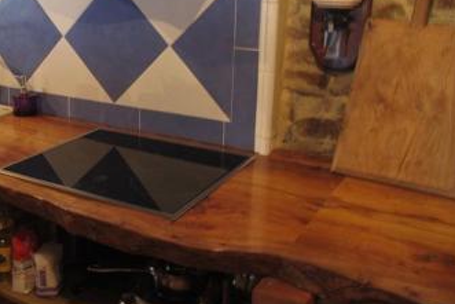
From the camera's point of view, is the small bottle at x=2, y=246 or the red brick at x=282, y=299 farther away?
small bottle

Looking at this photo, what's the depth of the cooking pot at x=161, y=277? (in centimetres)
220.4

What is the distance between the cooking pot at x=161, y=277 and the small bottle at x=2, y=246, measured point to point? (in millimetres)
494

